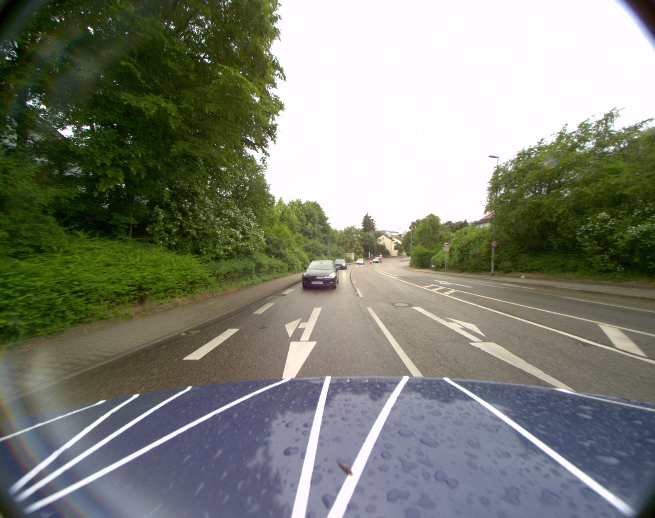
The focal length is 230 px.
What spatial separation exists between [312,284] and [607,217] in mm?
14716

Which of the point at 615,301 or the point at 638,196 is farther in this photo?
the point at 638,196

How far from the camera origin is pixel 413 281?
15930 millimetres

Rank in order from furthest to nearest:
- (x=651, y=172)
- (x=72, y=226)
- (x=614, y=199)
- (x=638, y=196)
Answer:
(x=614, y=199), (x=638, y=196), (x=651, y=172), (x=72, y=226)

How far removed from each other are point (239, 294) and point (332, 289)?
14.8 ft

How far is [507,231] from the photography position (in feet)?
57.7

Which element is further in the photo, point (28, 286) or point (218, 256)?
point (218, 256)

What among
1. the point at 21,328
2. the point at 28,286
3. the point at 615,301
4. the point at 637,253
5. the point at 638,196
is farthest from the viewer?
the point at 638,196

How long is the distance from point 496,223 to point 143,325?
70.5 ft

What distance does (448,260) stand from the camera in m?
28.5

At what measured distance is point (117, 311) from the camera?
5606 mm

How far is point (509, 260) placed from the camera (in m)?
18.7

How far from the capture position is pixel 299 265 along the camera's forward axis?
873 inches

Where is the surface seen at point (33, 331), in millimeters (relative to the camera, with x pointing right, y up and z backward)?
(-5019, -1188, -3917)

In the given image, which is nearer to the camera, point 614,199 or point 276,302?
point 276,302

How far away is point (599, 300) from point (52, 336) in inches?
630

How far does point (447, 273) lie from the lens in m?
25.1

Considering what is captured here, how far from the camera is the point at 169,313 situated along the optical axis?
6.67 metres

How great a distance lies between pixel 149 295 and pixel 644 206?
21.2 m

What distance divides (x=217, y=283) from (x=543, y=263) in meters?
20.4

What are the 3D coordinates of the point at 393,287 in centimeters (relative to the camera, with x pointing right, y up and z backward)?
(355, -143, -1262)

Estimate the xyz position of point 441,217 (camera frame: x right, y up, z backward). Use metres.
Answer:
(22.23, 8.68, -45.31)

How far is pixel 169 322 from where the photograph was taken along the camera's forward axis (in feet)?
19.1
